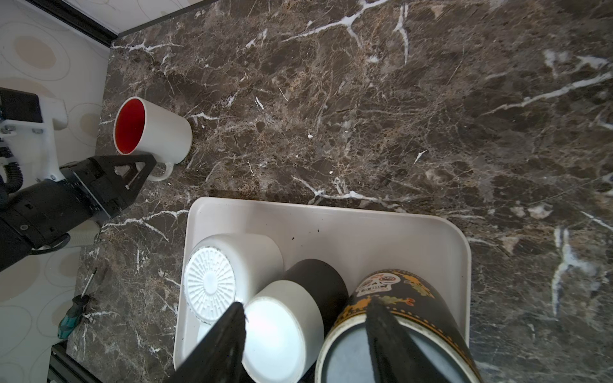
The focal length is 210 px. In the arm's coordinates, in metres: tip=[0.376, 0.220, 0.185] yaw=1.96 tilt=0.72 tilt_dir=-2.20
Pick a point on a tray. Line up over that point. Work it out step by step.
Tray: at (365, 241)
Going straight down, the gripper lands at: (365, 255)
Gap right in the picture ≈ -0.001 m
Gap up in the picture ≈ 0.014 m
Picture right, in the arm's axes = (cos(yaw), sin(yaw)) = (cos(1.96), sin(1.96)) = (-0.379, 0.925)
Picture up, in the arm's axes = (-sin(yaw), cos(yaw)) = (-0.925, -0.379)
Move = gap right * picture right + gap up * picture up = -0.001 * (-0.379, 0.925) + 0.014 * (-0.925, -0.379) = (-0.013, -0.006) m
Goal = tip + move = (0.376, 0.220) + (-0.013, -0.006) = (0.363, 0.214) m
Length of the move = sqrt((-0.013)^2 + (-0.006)^2) = 0.014 m
Lined up before moving (within 0.02 m)? 0.014 < 0.02, so yes
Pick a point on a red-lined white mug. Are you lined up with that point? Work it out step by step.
Red-lined white mug: at (152, 131)
Going straight down, the gripper lands at: (365, 255)
Gap right in the picture ≈ -0.290 m
Gap up in the picture ≈ 0.161 m
Picture right, in the arm's axes = (cos(yaw), sin(yaw)) = (cos(1.96), sin(1.96)) = (-0.379, 0.925)
Picture up, in the arm's axes = (-sin(yaw), cos(yaw)) = (-0.925, -0.379)
Move = gap right * picture right + gap up * picture up = -0.290 * (-0.379, 0.925) + 0.161 * (-0.925, -0.379) = (-0.039, -0.329) m
Goal = tip + move = (0.376, 0.220) + (-0.039, -0.329) = (0.337, -0.109) m
Length of the move = sqrt((-0.039)^2 + (-0.329)^2) = 0.331 m
Lined up (within 0.02 m)? 0.331 >= 0.02, so no
